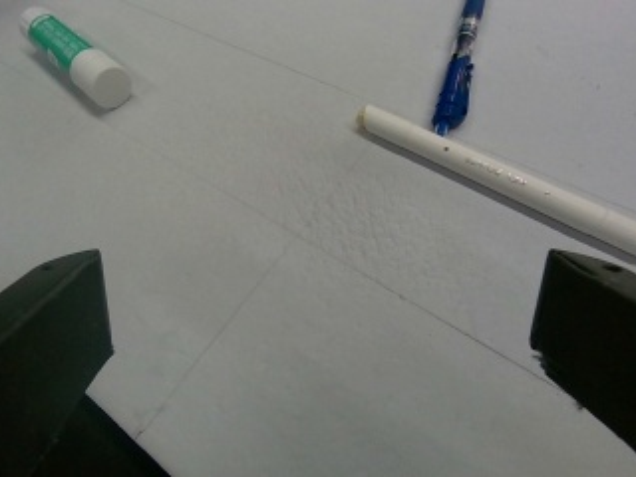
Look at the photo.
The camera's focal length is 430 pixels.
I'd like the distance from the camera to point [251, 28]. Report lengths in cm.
Roughly 28.1cm from the viewpoint.
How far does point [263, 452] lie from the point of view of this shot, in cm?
Looks like 16.0cm.
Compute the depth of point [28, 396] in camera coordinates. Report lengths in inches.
Approximately 2.3in.
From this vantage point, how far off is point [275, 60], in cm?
Roughly 26.5cm from the viewpoint.
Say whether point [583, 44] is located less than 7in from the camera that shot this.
no
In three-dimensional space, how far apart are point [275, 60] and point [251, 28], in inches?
About 1.5in, straight-line.
